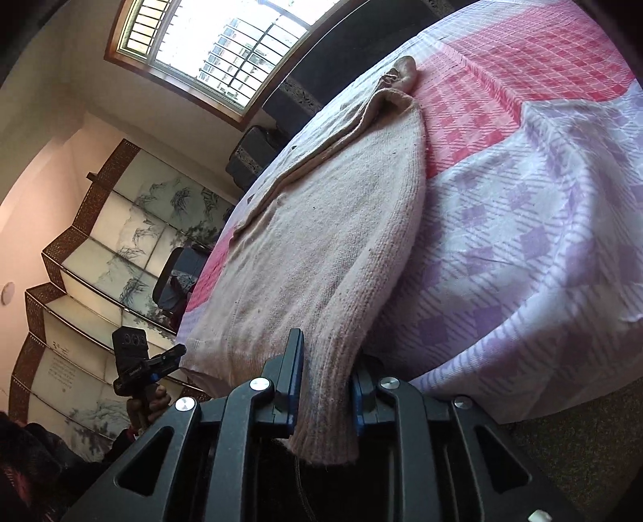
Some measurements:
Compare the point at (219, 78) with the point at (415, 418): which one is closer to the camera?

the point at (415, 418)

How far back from the lens is the point at (125, 177), in meters?

1.65 meters

Kindly provide the distance between the point at (137, 396) and the point at (125, 177). I need it in meters.

2.32 meters

Estimate depth: the point at (128, 167). I need it in meters.

1.66 meters

Tell me if the point at (137, 396) is farther away than the point at (171, 335). Yes or no?

no

How far away does the point at (231, 162) sit from the point where this was shot, in meters?

1.80 meters

Estimate the real-world distance between the point at (128, 167) and the point at (219, 78). I need it in meters.

1.17 meters

What distance is there between the point at (231, 162) and the point at (415, 418), in meters?

2.14 meters

